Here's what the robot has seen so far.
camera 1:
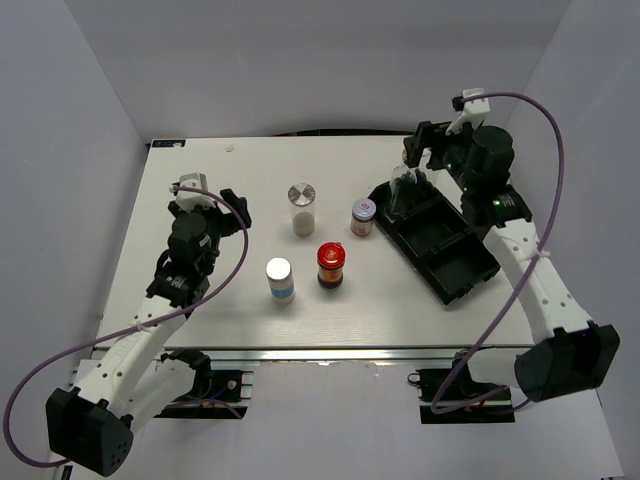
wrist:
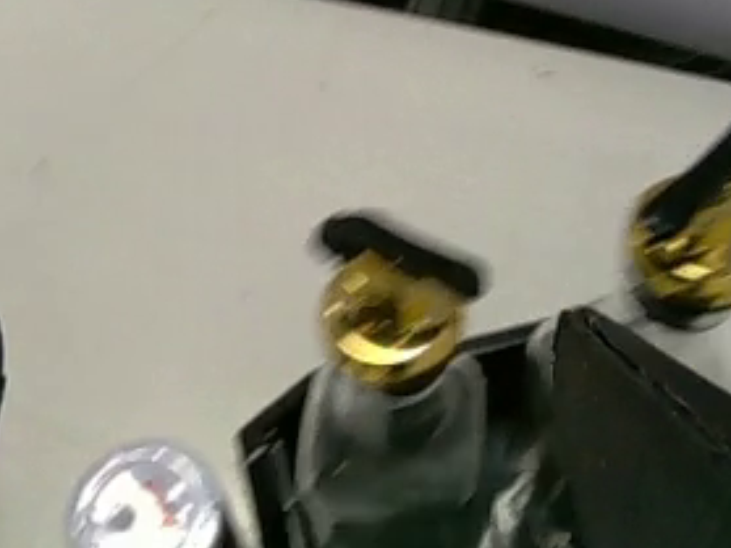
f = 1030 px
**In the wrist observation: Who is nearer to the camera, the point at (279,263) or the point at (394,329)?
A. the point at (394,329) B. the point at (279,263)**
A. the point at (394,329)

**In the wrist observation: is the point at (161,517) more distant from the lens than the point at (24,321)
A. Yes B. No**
B. No

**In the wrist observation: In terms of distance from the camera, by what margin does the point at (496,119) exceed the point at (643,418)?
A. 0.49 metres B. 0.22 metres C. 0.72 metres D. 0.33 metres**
A. 0.49 metres

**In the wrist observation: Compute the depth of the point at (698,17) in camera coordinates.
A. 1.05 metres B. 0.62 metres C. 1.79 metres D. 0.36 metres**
B. 0.62 metres

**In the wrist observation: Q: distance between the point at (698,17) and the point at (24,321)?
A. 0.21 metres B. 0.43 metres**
B. 0.43 metres

